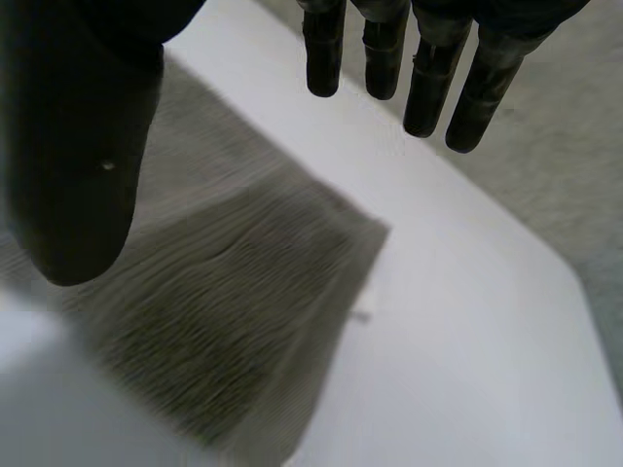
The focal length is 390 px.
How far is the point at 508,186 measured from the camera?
0.58 m

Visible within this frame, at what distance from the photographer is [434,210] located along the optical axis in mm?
462

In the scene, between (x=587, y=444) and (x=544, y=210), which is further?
(x=544, y=210)

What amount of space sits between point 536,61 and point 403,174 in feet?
0.79

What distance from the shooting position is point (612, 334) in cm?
60.1

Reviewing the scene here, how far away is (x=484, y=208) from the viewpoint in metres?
0.55

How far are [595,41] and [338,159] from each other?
1.188 feet

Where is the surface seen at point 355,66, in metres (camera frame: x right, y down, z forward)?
(0.075, -0.259, 0.605)

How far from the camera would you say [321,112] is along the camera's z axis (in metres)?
0.48

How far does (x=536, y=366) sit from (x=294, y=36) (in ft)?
1.82

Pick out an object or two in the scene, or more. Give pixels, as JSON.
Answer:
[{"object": "grey towel", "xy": [242, 292]}, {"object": "white table", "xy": [467, 341]}]

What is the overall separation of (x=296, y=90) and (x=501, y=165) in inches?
12.95

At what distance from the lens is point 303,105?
1.536ft

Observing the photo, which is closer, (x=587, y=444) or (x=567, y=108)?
(x=587, y=444)

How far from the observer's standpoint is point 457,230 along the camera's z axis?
0.46 metres

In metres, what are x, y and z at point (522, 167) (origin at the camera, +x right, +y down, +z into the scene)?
(0.316, -0.092, 0.563)

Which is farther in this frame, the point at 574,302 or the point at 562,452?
the point at 574,302

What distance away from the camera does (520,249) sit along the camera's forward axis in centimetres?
51.4
